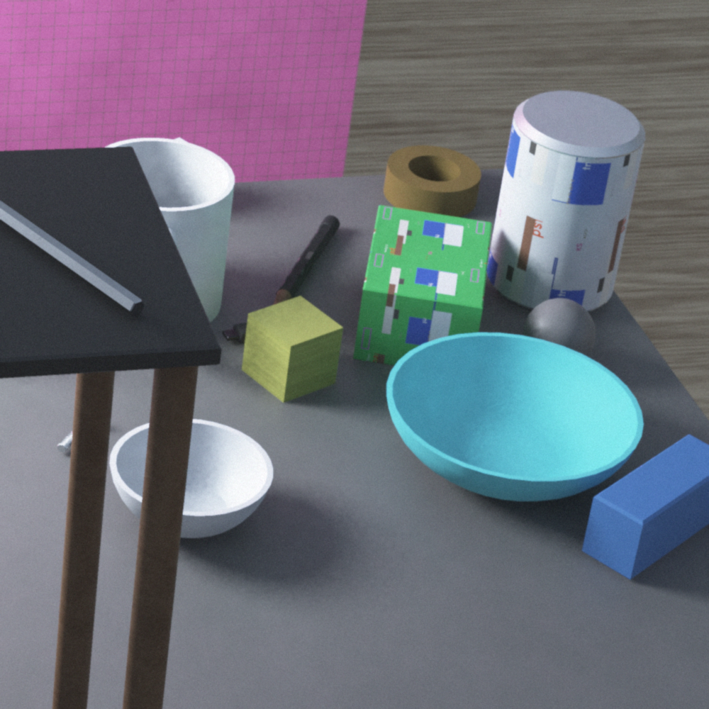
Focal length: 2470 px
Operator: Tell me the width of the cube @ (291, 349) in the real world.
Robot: approximately 0.05 m
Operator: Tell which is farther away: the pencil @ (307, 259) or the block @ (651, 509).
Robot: the pencil
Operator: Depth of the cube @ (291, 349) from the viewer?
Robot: approximately 1.29 m
